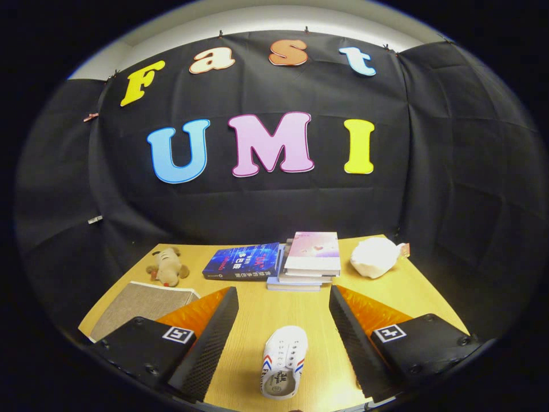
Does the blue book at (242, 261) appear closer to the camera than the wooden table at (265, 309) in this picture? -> No
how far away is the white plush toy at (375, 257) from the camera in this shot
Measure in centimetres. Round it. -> 49 cm
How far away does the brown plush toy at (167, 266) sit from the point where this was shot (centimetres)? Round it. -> 59 cm
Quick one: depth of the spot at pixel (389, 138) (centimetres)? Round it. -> 77 cm
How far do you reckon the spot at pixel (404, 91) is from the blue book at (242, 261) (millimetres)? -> 1288 mm
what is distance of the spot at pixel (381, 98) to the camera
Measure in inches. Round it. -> 27 in
